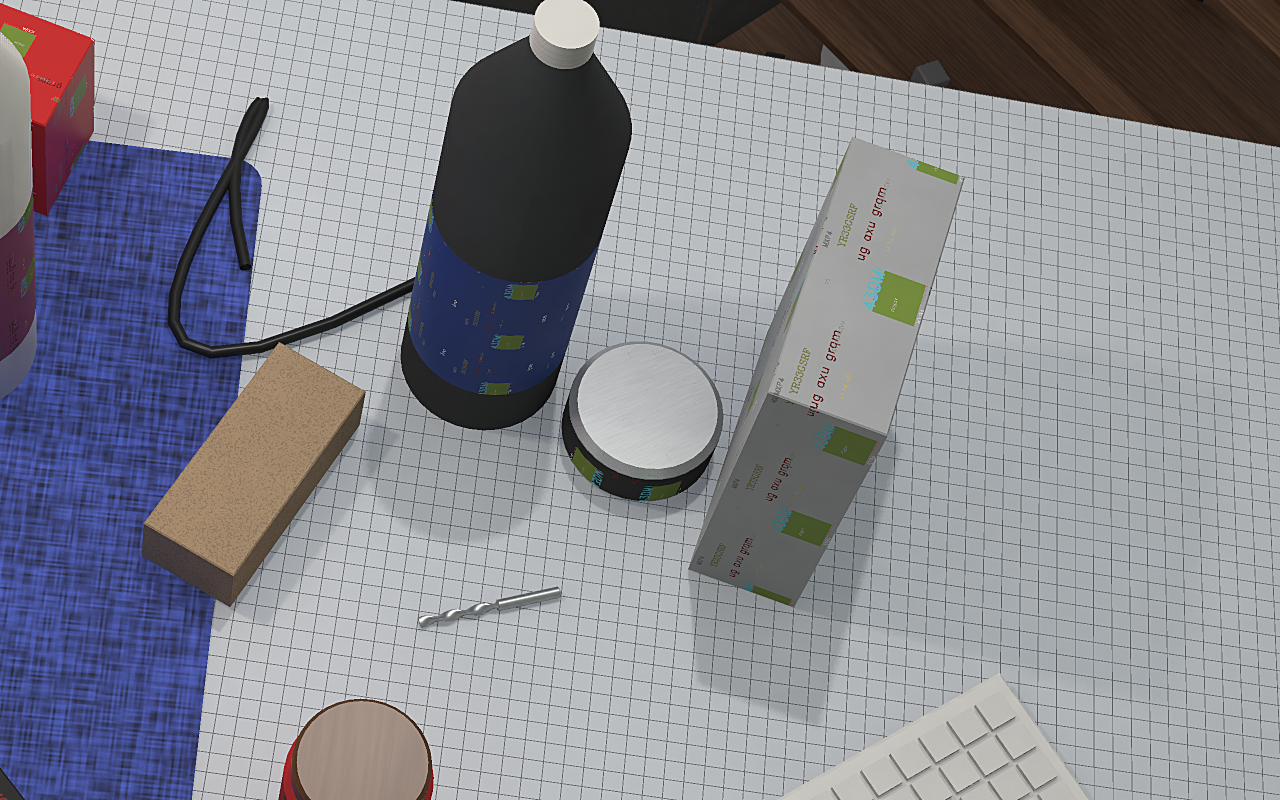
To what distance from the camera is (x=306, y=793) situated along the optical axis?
1209mm

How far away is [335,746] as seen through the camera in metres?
1.223

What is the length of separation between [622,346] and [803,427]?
0.651 ft

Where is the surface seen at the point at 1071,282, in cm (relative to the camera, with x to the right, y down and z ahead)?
(25.4, -6.9, 158.9)

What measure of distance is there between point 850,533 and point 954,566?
6.0cm

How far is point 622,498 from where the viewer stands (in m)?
1.460

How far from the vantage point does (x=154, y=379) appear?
1447 millimetres

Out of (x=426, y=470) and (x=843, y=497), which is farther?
(x=426, y=470)

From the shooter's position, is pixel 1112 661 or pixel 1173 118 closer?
pixel 1112 661

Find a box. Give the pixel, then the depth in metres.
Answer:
[828, 372], 1.293 metres

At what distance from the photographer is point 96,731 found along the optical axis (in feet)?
4.415

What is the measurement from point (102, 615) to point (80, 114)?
0.932ft

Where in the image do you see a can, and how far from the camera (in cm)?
(642, 421), 145.0 cm

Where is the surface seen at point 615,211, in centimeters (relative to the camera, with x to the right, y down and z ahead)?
(-1.4, -10.9, 155.5)

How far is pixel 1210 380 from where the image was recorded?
1.573m

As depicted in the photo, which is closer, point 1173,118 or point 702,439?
point 702,439

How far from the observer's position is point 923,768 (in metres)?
1.400

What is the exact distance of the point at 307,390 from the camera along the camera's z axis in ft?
4.645

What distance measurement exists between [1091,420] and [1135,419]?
0.027 m
